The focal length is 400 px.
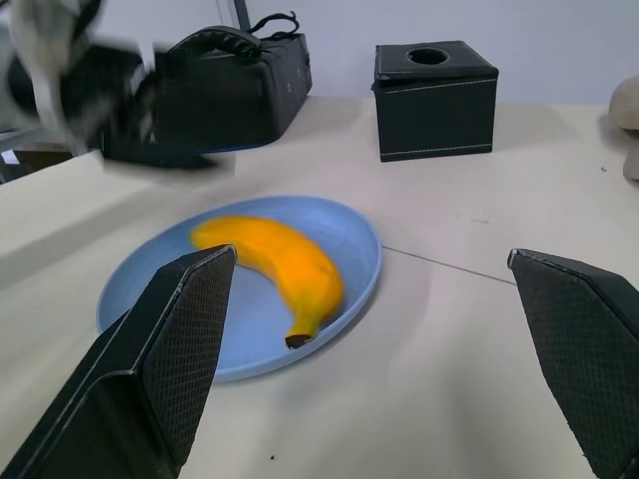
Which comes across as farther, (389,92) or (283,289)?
(389,92)

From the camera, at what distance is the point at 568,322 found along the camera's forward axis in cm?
7.7

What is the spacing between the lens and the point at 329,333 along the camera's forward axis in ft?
0.691

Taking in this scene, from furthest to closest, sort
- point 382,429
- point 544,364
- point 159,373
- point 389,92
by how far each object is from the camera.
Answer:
point 389,92 → point 382,429 → point 544,364 → point 159,373

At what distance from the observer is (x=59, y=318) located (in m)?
0.300

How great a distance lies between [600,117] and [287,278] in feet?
1.406

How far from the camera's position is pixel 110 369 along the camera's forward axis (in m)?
0.057

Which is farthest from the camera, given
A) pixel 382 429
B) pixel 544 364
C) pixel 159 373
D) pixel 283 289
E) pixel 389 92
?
pixel 389 92

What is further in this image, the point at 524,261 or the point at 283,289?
the point at 283,289

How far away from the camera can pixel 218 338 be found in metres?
0.087

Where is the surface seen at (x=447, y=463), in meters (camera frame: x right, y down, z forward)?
(0.056, 0.094, 0.162)

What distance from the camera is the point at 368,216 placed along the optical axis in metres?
0.347

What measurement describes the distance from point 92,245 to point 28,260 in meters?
0.064

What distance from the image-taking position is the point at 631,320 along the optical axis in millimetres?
63

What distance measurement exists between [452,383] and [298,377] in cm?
7.9

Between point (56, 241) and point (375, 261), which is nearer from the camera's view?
point (375, 261)

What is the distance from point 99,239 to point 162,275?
0.376 meters

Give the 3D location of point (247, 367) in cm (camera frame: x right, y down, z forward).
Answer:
(-3.4, 6.6, 19.8)

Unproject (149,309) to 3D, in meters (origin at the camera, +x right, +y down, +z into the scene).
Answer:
(-0.028, 0.012, 0.067)

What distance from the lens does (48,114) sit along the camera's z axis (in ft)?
0.743

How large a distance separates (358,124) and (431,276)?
1.170ft

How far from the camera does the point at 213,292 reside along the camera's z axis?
0.086 meters
